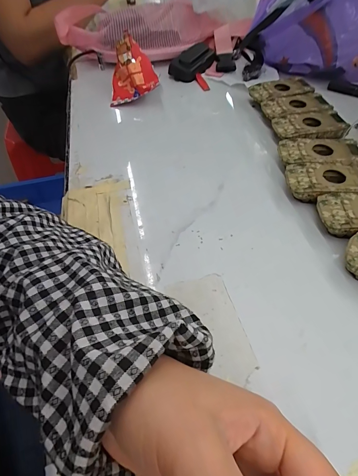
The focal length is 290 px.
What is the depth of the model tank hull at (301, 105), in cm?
43.3
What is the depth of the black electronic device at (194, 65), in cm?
53.3
